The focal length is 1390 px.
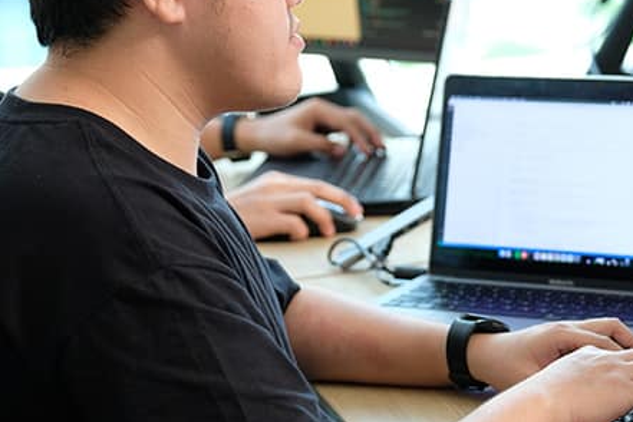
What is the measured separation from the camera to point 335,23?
8.02 ft

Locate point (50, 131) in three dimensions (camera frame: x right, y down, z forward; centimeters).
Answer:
(-22, -7, 118)

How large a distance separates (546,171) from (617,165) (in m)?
0.09

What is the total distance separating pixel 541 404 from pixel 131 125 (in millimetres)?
432

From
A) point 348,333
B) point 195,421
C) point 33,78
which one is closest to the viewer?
point 195,421

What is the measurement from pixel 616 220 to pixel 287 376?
61cm

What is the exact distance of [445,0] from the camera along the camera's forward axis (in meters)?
2.27

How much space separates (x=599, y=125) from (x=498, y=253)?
0.19 meters

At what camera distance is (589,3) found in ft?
10.5

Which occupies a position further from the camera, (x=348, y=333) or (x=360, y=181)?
(x=360, y=181)

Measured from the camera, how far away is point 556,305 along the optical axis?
5.15 feet

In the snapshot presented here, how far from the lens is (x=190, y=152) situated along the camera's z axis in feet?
4.20

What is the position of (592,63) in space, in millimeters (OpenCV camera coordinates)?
(445, -237, 2223)

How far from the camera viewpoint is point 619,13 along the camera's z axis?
2223mm

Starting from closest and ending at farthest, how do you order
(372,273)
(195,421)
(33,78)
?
(195,421), (33,78), (372,273)

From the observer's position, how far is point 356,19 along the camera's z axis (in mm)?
2417

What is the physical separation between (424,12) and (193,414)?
54.3 inches

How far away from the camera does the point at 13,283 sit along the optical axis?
1.12 m

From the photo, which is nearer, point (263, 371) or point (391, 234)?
point (263, 371)

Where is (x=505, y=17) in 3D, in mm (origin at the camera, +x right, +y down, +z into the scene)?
(477, -487, 3477)

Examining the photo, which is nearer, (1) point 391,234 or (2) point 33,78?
(2) point 33,78

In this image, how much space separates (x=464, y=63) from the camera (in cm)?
233

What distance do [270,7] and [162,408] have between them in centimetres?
37
